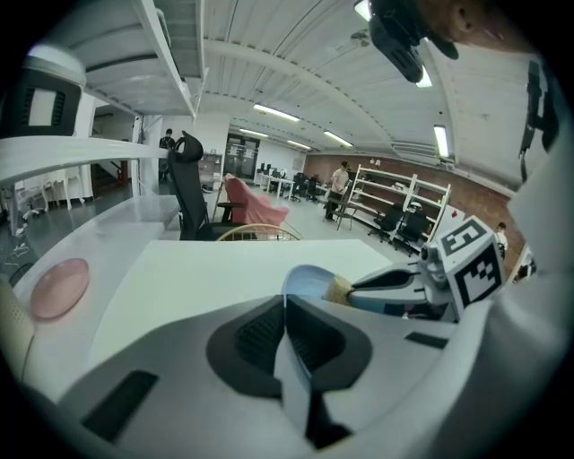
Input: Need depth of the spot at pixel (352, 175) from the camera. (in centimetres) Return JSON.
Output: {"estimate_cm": 472}
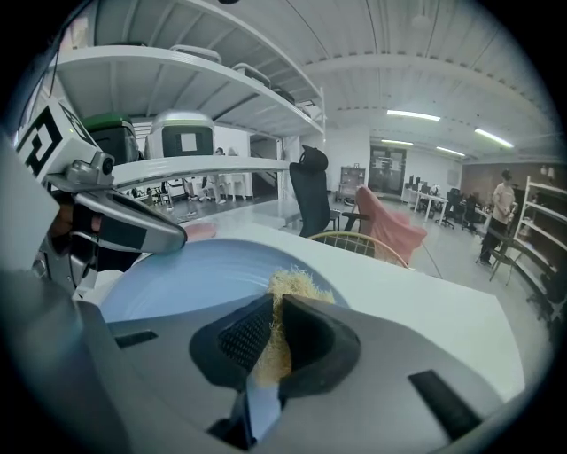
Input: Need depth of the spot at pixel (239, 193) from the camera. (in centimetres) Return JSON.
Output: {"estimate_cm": 366}
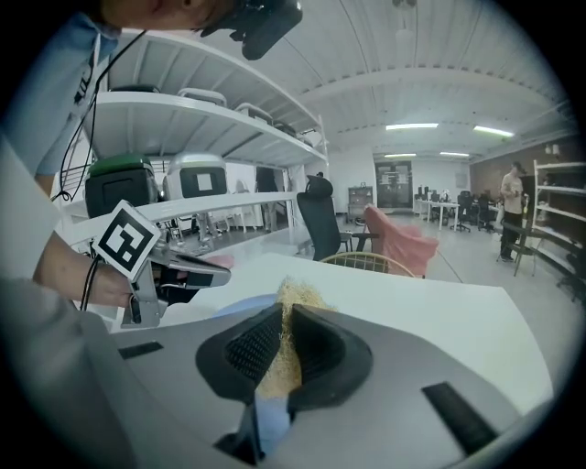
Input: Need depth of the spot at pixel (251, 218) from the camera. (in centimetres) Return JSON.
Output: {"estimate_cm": 377}
